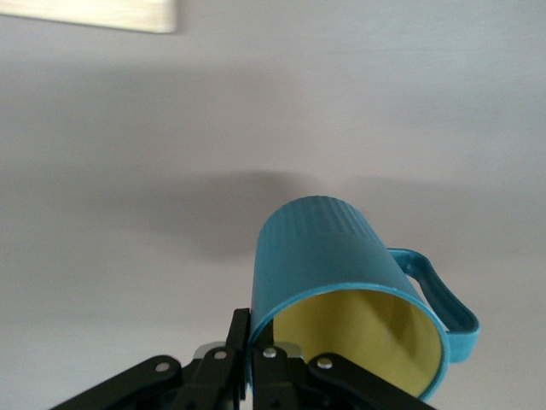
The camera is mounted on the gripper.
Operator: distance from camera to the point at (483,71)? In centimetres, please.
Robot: 24.0
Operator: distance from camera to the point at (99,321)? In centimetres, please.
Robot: 34.6
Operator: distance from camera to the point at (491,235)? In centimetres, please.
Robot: 29.6
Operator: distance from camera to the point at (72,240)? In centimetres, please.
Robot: 30.6
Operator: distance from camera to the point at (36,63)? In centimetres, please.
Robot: 24.4
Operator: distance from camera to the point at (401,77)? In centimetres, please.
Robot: 24.3
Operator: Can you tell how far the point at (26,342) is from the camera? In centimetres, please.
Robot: 35.8
